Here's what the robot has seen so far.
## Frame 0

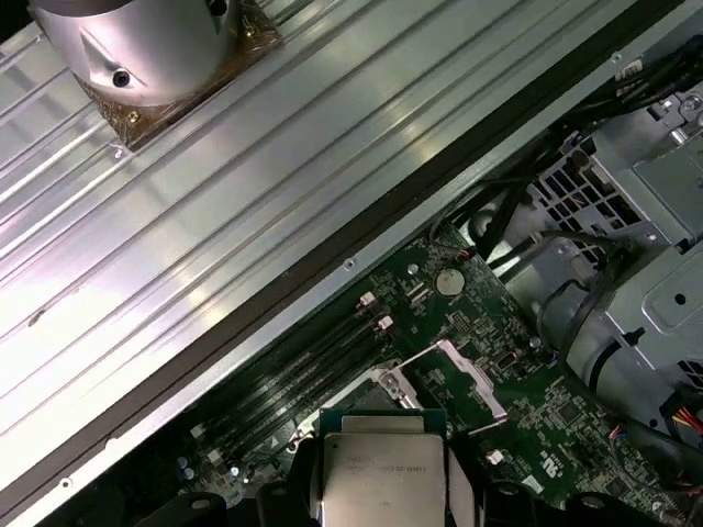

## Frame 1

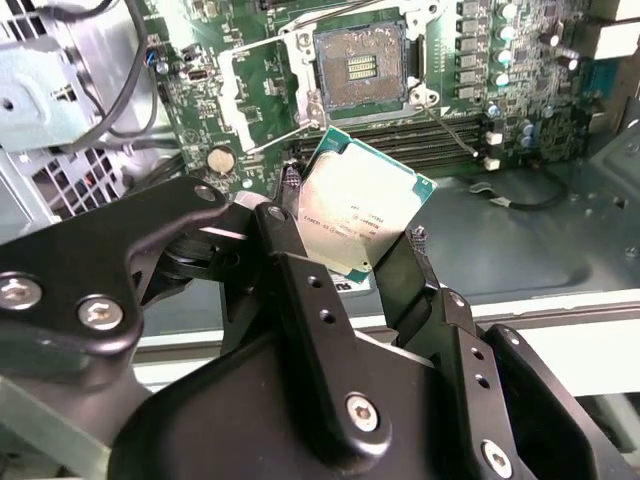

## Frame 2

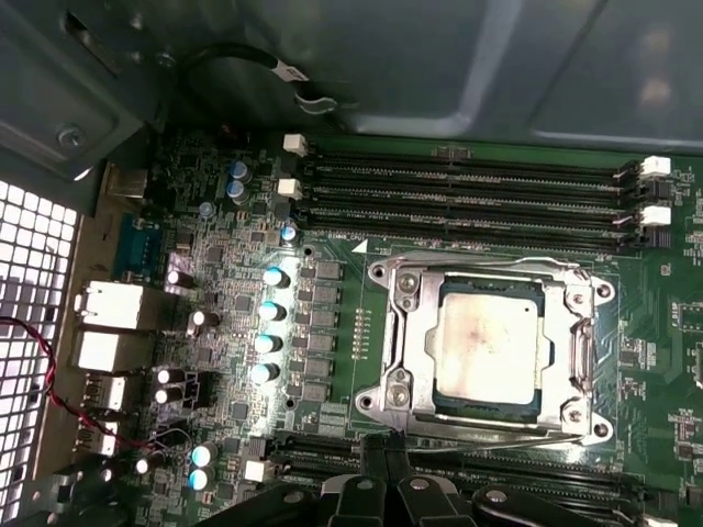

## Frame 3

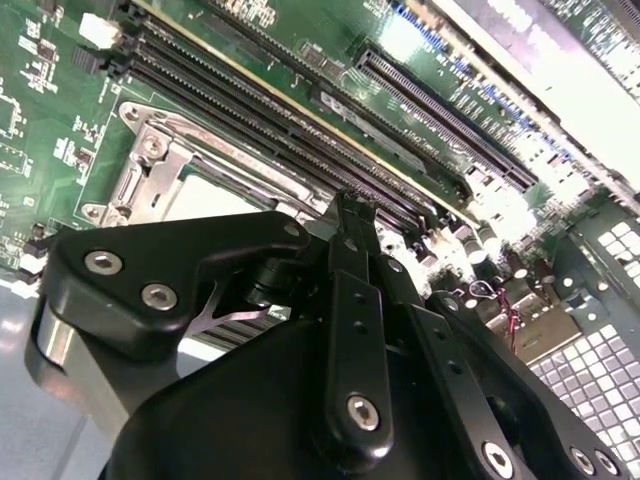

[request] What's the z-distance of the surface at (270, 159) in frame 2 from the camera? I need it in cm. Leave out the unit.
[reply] 20.3
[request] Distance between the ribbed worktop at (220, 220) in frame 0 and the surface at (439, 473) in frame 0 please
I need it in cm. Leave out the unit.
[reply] 27.3
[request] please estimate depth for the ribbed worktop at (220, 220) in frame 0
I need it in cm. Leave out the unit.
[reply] 35.7
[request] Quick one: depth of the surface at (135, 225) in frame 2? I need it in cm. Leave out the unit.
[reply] 19.6
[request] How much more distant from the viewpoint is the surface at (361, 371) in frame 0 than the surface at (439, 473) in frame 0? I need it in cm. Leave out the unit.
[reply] 16.2
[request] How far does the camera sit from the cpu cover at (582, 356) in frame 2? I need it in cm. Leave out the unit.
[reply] 17.2
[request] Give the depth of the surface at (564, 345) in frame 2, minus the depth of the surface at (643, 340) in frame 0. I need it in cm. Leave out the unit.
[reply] -5.5
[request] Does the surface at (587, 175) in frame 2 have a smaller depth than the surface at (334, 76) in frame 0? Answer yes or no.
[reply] Yes
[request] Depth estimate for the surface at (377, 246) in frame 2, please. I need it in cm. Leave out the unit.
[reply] 19.2
